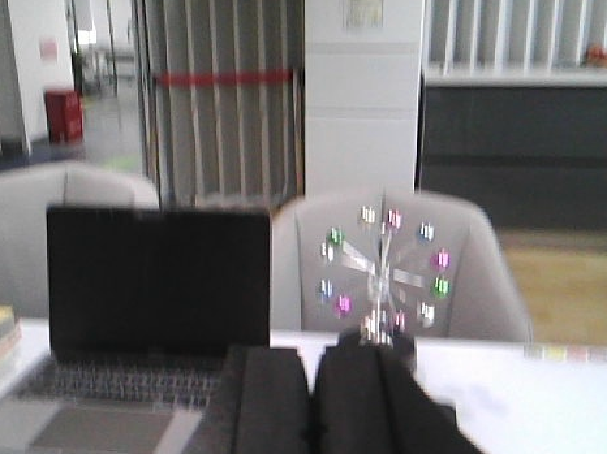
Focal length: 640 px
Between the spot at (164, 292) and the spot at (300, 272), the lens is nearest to the spot at (164, 292).
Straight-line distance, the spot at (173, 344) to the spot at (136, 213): 180 mm.
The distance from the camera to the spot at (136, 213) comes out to 833 mm.
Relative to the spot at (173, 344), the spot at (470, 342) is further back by 137 mm.
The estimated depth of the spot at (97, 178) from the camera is 1272 mm.
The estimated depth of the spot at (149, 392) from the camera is 778 mm.
